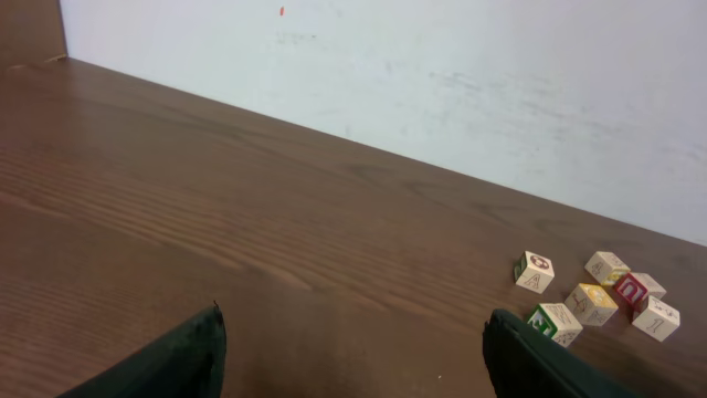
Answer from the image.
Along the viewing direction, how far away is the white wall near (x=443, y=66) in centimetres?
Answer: 53.3 centimeters.
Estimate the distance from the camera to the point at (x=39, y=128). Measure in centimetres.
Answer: 41.2 centimeters.
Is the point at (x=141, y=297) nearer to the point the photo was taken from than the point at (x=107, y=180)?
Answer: Yep.
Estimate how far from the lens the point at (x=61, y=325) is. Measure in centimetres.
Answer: 23.7 centimeters.
